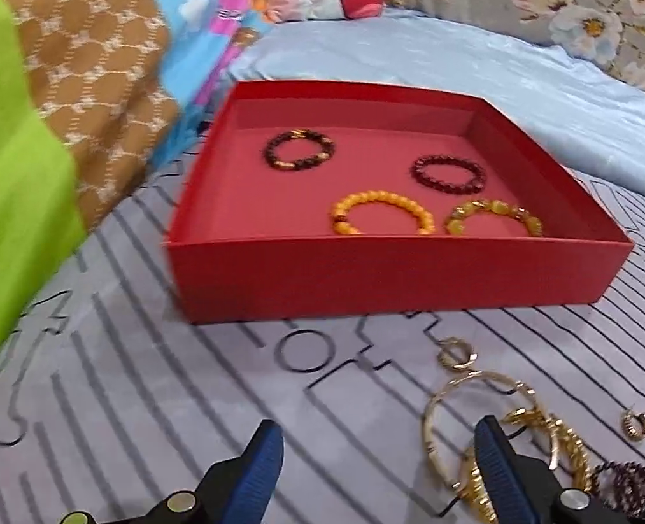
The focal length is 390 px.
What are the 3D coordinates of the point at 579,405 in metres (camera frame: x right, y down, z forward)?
(0.123, 0.066, 0.149)

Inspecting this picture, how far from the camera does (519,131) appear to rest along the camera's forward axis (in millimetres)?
285

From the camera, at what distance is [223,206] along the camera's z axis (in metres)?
0.255

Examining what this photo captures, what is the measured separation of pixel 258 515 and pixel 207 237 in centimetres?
17.3

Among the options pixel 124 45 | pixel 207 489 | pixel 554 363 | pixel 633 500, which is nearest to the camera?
pixel 207 489

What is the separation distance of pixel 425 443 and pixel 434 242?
82 mm

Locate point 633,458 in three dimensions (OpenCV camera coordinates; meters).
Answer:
(0.147, 0.089, 0.125)

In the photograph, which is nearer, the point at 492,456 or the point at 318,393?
the point at 492,456

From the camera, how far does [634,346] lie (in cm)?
17.6

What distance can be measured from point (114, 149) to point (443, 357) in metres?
0.269

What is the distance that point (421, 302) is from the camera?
18.5 centimetres

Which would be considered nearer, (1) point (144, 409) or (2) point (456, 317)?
(1) point (144, 409)

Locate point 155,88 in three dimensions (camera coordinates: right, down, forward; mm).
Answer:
(-152, -159, 306)

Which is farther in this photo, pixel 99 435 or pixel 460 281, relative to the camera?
pixel 460 281

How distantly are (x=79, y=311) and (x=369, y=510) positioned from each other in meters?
0.174

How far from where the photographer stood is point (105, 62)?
0.239 m

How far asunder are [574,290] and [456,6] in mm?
1062

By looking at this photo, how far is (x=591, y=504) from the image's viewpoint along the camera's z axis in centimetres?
5.6

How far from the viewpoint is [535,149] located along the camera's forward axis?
265 millimetres

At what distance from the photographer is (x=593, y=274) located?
181mm

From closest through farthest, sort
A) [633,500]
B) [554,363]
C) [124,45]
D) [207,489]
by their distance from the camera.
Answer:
[207,489] → [633,500] → [554,363] → [124,45]

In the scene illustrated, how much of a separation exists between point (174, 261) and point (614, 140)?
0.514 m

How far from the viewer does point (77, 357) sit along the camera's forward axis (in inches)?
6.32
